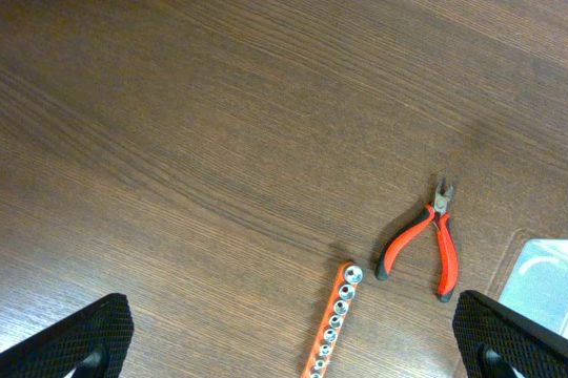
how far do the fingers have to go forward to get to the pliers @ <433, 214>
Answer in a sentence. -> The gripper's remaining advance to be level with the pliers @ <433, 214> is 0.204 m.
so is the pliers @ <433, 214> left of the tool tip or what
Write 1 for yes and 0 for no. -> 0
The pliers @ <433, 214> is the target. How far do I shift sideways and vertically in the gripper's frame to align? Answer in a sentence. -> The gripper should go 0.129 m to the right and 0.088 m down.
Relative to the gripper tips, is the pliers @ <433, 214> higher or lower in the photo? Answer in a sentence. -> The pliers @ <433, 214> is higher in the photo.
